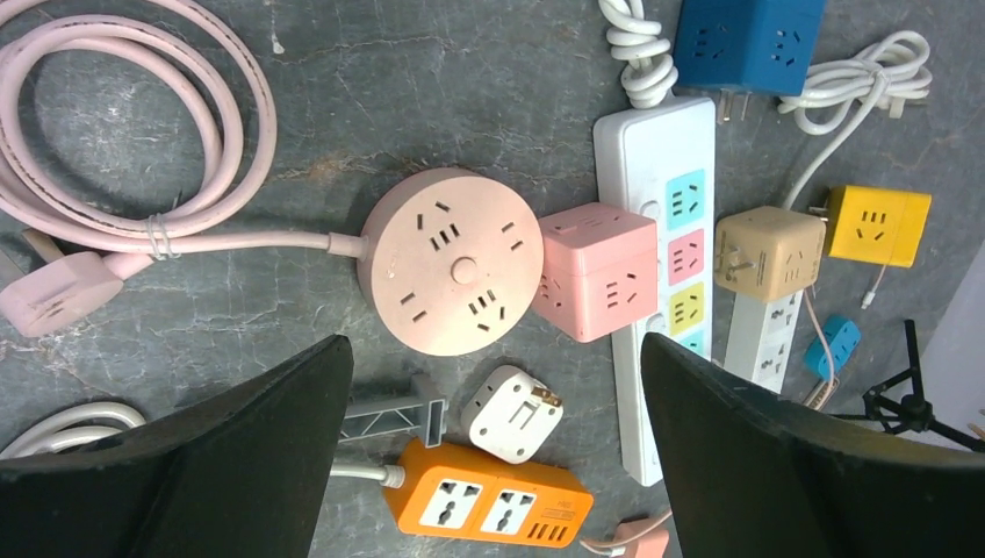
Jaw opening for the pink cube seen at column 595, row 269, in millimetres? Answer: The pink cube seen at column 595, row 269: about 67 millimetres.
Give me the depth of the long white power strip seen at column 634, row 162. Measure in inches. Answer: It's 11.7 inches away.
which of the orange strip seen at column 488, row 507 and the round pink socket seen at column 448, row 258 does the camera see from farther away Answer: I'd go with the orange strip.
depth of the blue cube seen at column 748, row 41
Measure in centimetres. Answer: Depth: 27.6 centimetres.
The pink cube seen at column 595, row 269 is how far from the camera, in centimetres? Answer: 27.1 centimetres or so.
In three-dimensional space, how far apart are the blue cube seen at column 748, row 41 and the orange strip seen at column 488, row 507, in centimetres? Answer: Approximately 32.3 centimetres.
